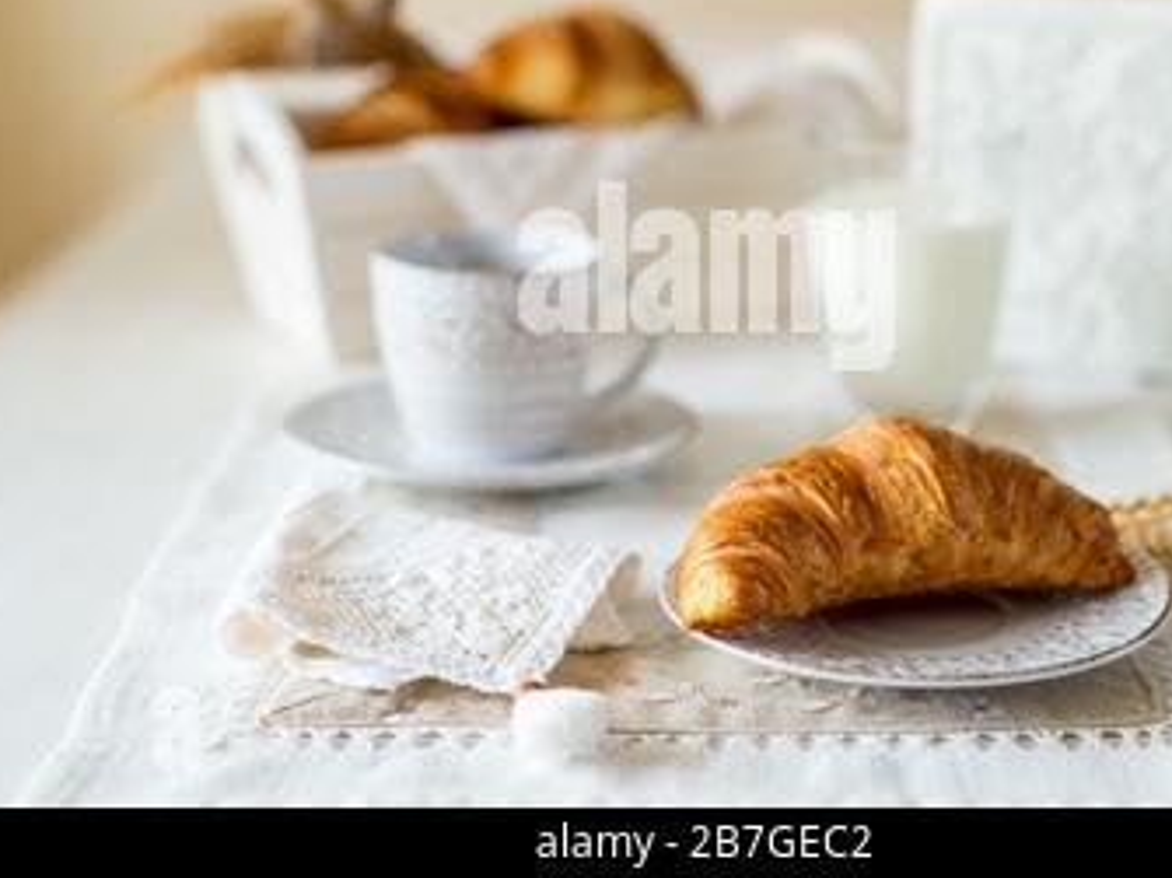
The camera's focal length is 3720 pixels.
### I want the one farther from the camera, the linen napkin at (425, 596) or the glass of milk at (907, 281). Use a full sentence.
Checking the linen napkin at (425, 596) against the glass of milk at (907, 281), the farther from the camera turns out to be the glass of milk.

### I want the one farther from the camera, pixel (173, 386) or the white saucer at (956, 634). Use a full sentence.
Checking pixel (173, 386) against the white saucer at (956, 634), the farther from the camera turns out to be pixel (173, 386).

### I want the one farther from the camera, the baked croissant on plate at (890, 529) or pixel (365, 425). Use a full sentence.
Checking the baked croissant on plate at (890, 529) against pixel (365, 425), the farther from the camera turns out to be pixel (365, 425).

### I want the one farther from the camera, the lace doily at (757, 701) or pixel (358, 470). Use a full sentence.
Checking the lace doily at (757, 701) against pixel (358, 470), the farther from the camera turns out to be pixel (358, 470).

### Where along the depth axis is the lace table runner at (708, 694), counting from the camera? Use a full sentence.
From the lens, the lace table runner at (708, 694) is about 116.0 cm away.

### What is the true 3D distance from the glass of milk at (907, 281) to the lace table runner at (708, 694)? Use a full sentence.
A string stretched from the glass of milk at (907, 281) to the lace table runner at (708, 694) would measure 37.8 cm.

